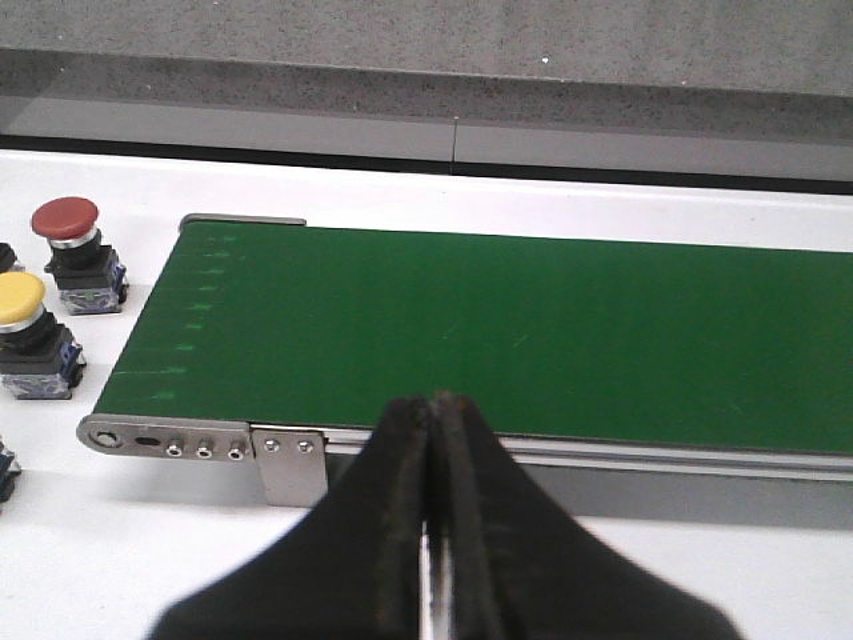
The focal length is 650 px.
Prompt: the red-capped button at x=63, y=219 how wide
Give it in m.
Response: 0.037 m

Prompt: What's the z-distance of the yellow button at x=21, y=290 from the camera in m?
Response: 0.351 m

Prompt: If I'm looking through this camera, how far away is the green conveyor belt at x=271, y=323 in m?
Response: 0.341 m

